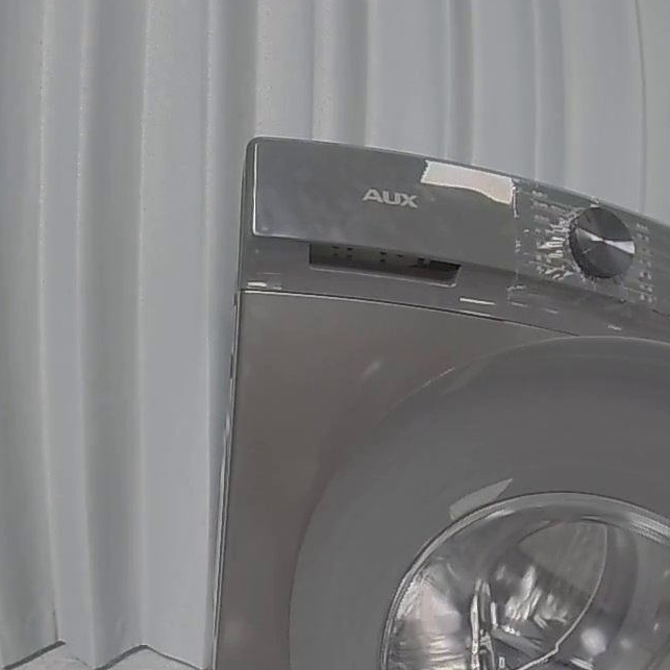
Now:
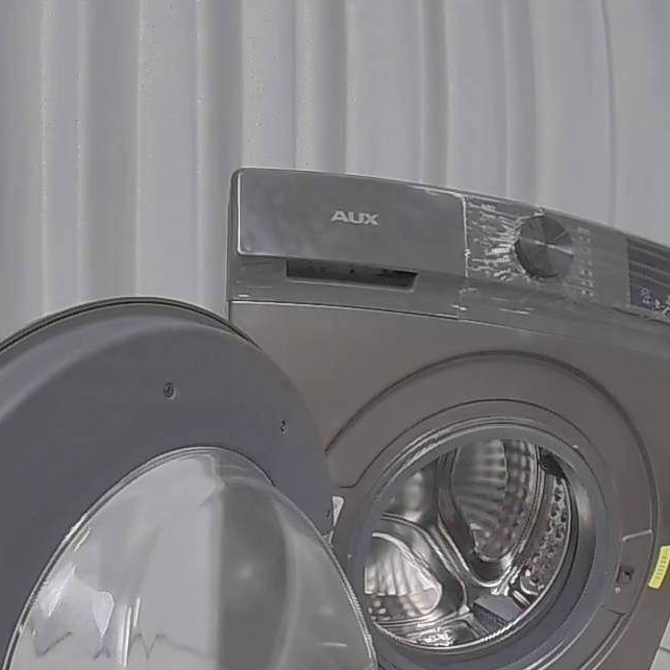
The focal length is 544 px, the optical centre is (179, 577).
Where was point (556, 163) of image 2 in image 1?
[585, 164]
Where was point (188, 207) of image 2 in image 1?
[196, 194]
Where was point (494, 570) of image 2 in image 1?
[515, 593]
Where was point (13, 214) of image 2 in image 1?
[8, 198]
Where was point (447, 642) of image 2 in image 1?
out of view
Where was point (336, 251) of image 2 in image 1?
[367, 236]
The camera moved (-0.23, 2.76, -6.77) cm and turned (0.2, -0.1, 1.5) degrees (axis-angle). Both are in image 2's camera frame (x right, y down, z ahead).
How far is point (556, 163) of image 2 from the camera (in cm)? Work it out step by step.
In image 1: (585, 164)
Lens distortion: too large to triangulate
Depth by eye ≈ 78.4 cm
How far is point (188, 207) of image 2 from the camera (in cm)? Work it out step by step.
In image 1: (196, 194)
Lens distortion: too large to triangulate
Depth by eye ≈ 85.6 cm
